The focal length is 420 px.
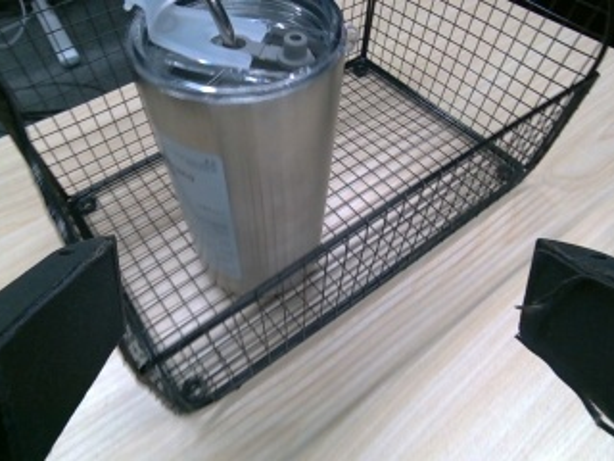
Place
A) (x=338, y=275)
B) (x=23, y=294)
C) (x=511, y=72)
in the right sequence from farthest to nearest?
(x=511, y=72) → (x=338, y=275) → (x=23, y=294)

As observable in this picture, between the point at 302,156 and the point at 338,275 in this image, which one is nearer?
the point at 302,156

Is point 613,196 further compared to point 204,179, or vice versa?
point 613,196

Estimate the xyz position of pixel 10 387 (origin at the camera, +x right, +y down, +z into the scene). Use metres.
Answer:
(-0.041, 0.022, 0.056)

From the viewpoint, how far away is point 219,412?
0.814 ft

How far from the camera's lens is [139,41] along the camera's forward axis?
161 millimetres

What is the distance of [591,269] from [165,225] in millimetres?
295

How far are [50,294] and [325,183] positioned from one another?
16.3 cm

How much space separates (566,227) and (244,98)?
0.958 feet

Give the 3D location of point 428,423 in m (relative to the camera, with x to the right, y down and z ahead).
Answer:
(0.072, 0.114, 0.249)

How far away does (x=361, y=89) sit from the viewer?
0.421 m

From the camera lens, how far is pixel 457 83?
0.429m

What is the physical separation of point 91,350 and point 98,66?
5.540ft

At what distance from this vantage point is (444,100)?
41.4cm

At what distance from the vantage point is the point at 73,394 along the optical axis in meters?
0.070

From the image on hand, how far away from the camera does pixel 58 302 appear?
0.065 metres

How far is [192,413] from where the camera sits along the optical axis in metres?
0.247

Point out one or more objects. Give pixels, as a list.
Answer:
- basket (455,183)
